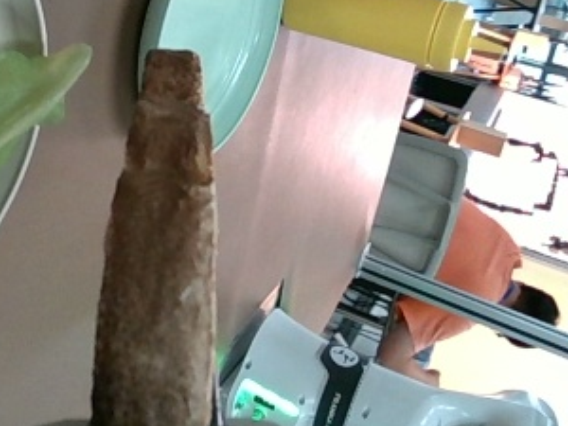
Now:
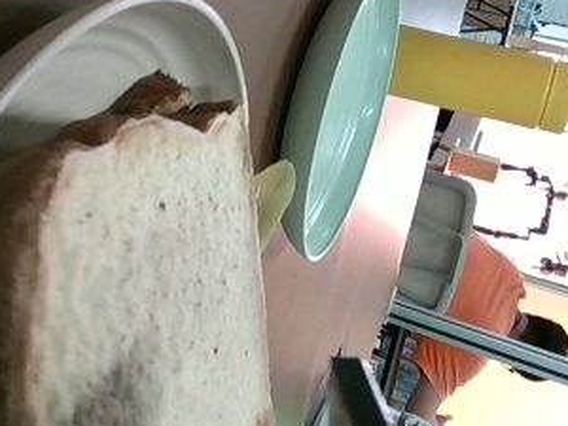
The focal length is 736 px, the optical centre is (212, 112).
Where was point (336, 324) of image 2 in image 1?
[268, 257]
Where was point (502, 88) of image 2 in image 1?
[395, 26]
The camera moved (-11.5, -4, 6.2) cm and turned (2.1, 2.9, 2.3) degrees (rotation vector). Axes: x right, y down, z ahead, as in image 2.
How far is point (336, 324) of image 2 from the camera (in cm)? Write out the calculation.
Match in image 1: (268, 257)
Lens distortion: small
With the camera's turn undone = (268, 257) rotated by (-2.1, -2.9, -2.3) degrees = (237, 283)
Shift in x = 237 - 336 = -99 px
Pixels from centre = 237 - 212 = 25 px
Depth = (focal length × move right - pixels from centre × move ahead) / shift = (736 × (-11.5) - 25 × 6.2) / (-99) = (-8464 - 155) / (-99) = -8619 / (-99) = 87.1 cm
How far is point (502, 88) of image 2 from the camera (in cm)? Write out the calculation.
Match in image 1: (395, 26)
Lens distortion: small
With the camera's turn undone = (395, 26) rotated by (-2.1, -2.9, -2.3) degrees = (352, 48)
Shift in x = 352 - 502 = -150 px
Pixels from centre = 352 - 212 = 140 px
Depth = (focal length × move right - pixels from centre × move ahead) / shift = (736 × (-11.5) - 140 × 6.2) / (-150) = (-8464 - 868) / (-150) = -9332 / (-150) = 62.2 cm
